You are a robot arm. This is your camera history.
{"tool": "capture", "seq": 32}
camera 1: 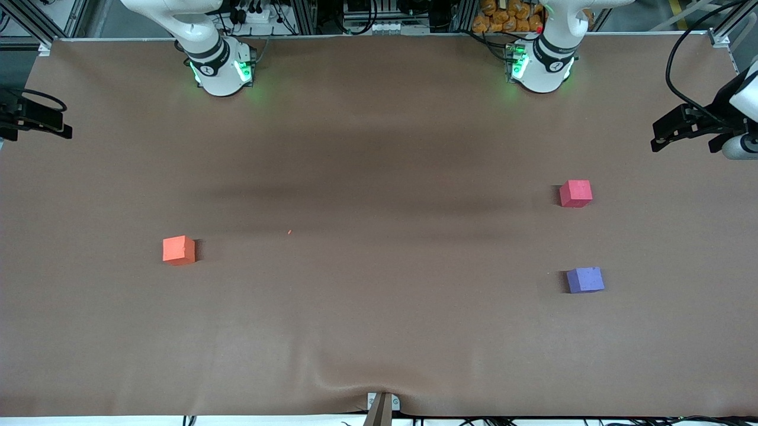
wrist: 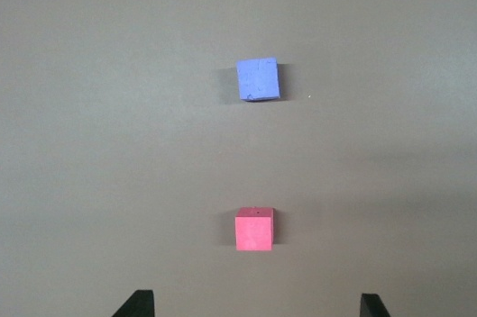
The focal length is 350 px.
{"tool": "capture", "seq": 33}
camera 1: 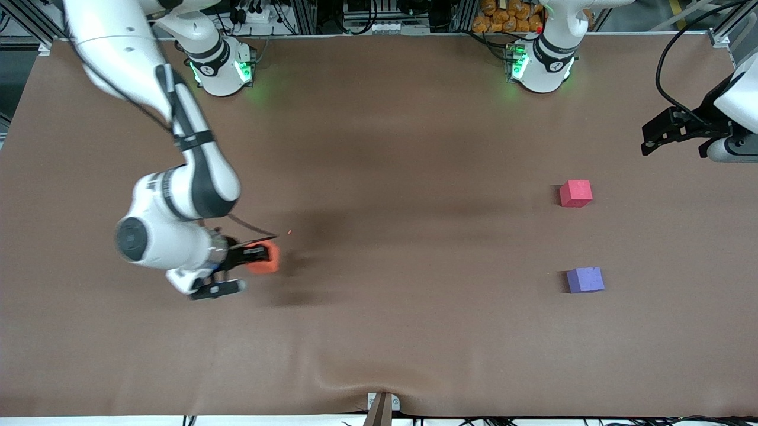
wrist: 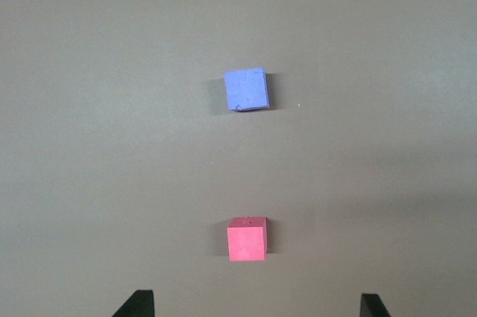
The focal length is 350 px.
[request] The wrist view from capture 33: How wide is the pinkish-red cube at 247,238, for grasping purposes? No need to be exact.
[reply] 7 cm.
